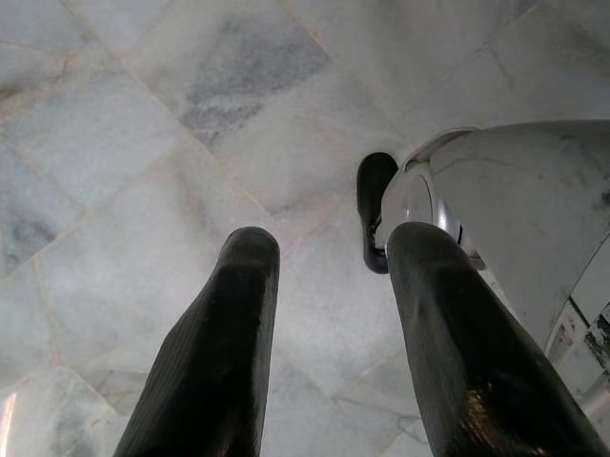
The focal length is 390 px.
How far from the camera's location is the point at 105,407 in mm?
670

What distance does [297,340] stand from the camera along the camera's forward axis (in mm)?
646

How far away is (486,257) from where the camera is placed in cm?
16.9

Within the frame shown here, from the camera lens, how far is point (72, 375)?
667 millimetres

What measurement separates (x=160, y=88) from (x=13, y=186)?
0.296m

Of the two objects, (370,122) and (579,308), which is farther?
(370,122)

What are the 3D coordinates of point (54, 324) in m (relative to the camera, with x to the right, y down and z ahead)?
(-0.432, 0.168, 0.659)

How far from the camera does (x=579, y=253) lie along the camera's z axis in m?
0.118

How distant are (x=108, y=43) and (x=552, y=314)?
0.691 metres

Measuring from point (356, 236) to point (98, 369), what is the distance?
19.59 inches

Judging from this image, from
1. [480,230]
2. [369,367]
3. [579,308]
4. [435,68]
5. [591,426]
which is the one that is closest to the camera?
[591,426]

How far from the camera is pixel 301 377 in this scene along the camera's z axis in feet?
2.139

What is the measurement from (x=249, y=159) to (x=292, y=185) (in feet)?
0.259

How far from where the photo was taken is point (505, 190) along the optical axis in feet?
0.513

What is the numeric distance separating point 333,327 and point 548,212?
1.770 ft

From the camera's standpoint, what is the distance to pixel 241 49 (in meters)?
0.596

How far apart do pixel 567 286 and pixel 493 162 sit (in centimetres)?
6.8

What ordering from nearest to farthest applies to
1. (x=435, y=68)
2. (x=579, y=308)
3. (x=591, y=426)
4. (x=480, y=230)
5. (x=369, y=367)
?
1. (x=591, y=426)
2. (x=579, y=308)
3. (x=480, y=230)
4. (x=435, y=68)
5. (x=369, y=367)

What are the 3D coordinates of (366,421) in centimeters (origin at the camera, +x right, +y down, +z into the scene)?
(10.0, 33.2, 65.6)

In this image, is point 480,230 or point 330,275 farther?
point 330,275

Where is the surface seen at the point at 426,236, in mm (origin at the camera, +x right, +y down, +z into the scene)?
(28, 2, 92)

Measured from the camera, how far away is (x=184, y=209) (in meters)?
0.629

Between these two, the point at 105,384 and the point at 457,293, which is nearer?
the point at 457,293
